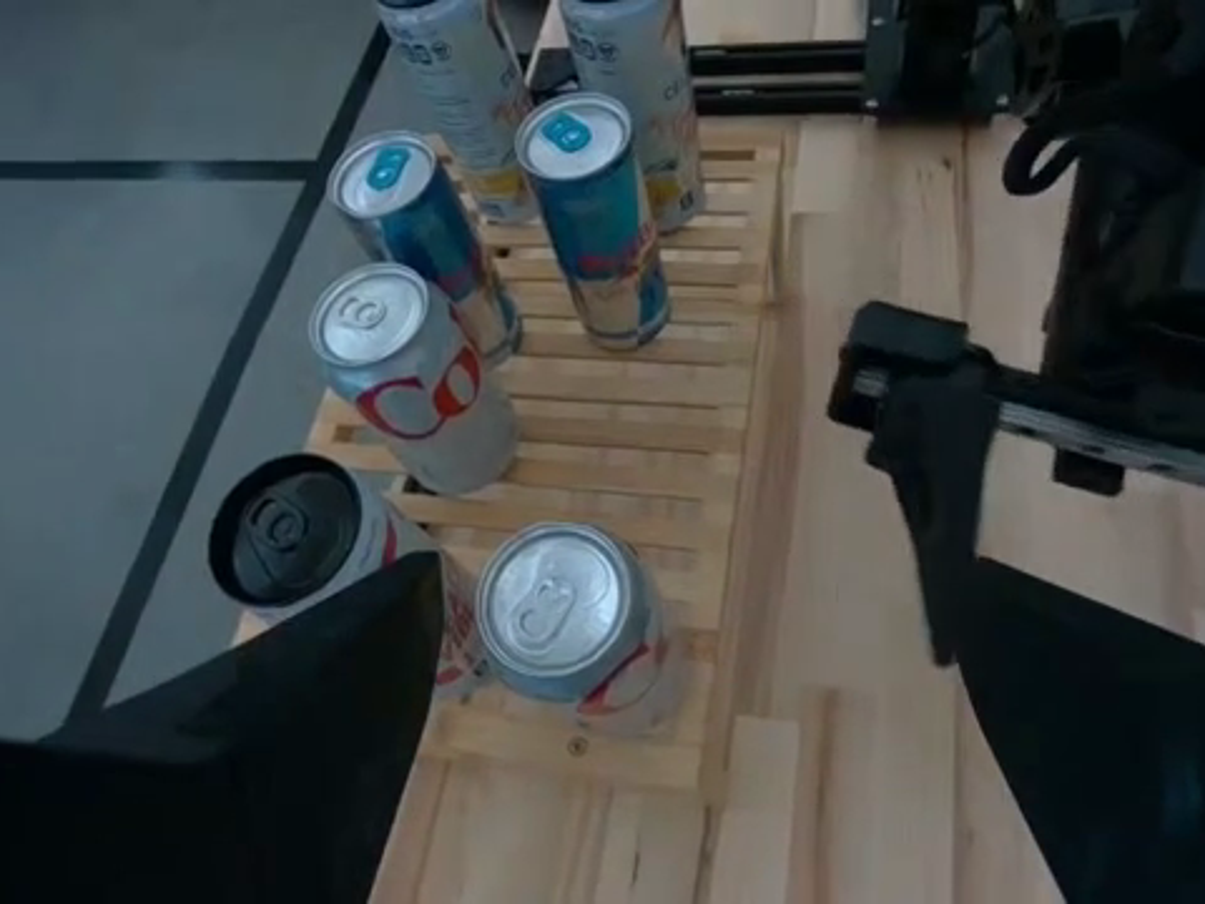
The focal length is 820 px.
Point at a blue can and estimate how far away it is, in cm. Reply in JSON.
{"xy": [395, 197], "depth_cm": 35.7}
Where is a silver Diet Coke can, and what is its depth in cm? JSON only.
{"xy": [312, 531], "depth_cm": 26.3}
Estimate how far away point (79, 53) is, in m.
2.662
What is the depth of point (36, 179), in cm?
240.0
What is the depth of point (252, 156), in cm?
227.2
